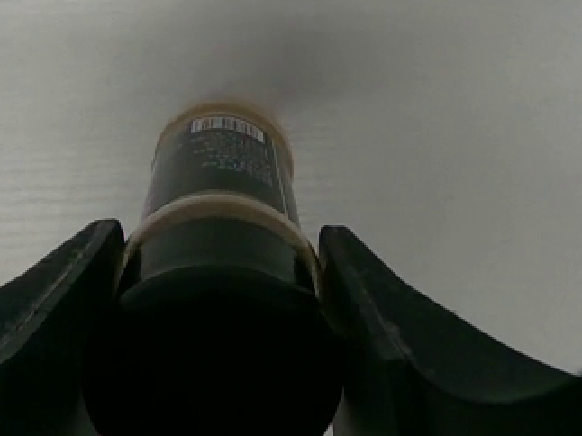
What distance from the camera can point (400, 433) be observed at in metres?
0.081

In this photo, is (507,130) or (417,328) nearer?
(417,328)

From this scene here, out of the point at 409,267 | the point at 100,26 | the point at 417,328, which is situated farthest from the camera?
the point at 409,267

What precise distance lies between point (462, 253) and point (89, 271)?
0.542 feet

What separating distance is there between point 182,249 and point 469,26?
144 mm

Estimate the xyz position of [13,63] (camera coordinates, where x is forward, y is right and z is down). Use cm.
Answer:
(20.5, -8.4, -4.7)

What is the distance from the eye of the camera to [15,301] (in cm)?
9.6

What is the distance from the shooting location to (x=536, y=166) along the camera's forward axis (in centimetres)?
24.0

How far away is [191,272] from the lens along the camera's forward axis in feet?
0.347

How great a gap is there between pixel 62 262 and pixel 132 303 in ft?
0.056

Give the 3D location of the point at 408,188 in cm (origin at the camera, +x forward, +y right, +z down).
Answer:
(23.8, 3.9, -1.0)

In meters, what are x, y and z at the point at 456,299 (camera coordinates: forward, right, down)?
(0.257, 0.058, 0.029)

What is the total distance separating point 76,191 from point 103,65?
4.2 cm

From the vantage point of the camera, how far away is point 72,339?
0.330 ft

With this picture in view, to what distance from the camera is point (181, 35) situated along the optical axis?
0.684ft

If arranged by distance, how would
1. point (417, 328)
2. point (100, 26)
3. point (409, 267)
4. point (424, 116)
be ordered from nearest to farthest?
point (417, 328)
point (100, 26)
point (424, 116)
point (409, 267)

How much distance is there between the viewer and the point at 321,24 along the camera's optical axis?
0.698 ft

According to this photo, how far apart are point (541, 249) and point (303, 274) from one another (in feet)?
0.519

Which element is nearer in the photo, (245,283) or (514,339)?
(245,283)

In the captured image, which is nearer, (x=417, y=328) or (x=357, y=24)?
(x=417, y=328)

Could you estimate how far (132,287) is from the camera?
108mm

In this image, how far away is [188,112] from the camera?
0.713 ft

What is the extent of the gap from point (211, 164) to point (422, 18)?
94 mm
